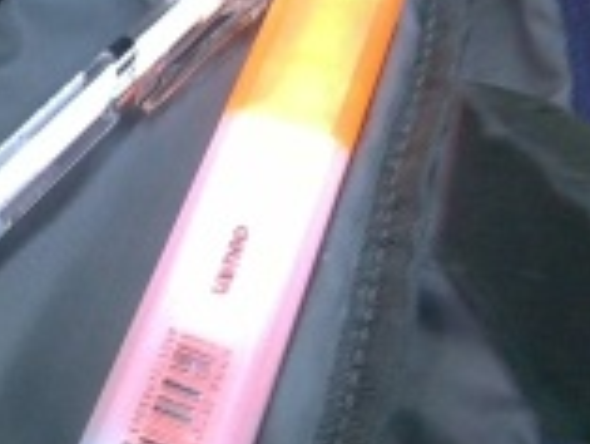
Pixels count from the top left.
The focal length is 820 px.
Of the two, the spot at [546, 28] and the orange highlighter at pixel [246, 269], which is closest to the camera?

orange highlighter at pixel [246, 269]

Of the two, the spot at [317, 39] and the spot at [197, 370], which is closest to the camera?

spot at [197, 370]

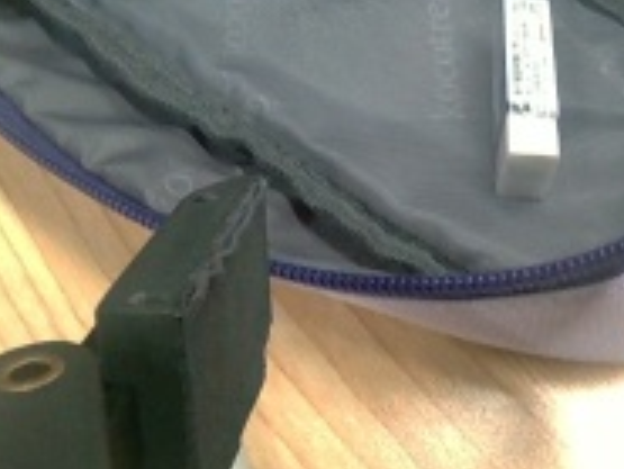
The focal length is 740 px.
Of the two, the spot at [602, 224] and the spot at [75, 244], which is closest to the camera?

spot at [602, 224]

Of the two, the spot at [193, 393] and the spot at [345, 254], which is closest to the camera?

spot at [193, 393]

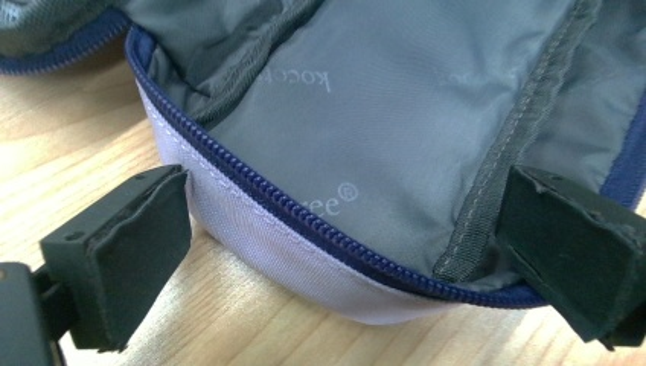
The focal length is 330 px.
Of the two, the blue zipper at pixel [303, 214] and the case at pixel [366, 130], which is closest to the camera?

blue zipper

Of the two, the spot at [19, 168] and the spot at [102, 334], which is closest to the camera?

spot at [102, 334]

